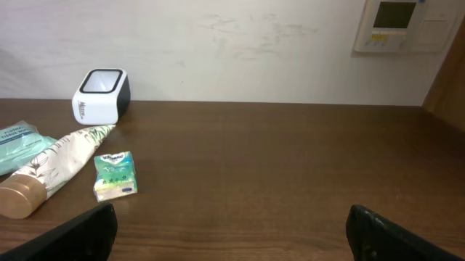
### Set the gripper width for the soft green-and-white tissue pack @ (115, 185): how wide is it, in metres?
0.051

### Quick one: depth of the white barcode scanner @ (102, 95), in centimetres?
47.7

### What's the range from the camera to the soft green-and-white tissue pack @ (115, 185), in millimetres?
313

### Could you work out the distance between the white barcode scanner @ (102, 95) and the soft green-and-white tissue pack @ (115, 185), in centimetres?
24.3

